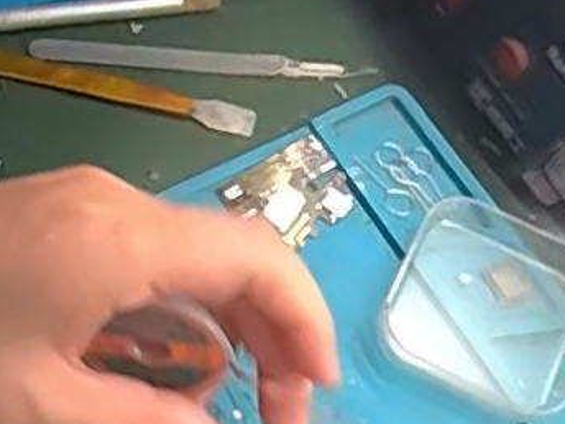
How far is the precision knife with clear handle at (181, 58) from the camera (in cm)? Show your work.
Edges: (28, 48), (371, 73)
True size ~ 13.2 cm
Size in pixels = sqrt((371 - 28)**2 + (73 - 48)**2) = 344 px
Focal length ~ 920 px
Depth = focal length * true size / size in pixels = 920 * 13.2 / 344 = 35.3 cm
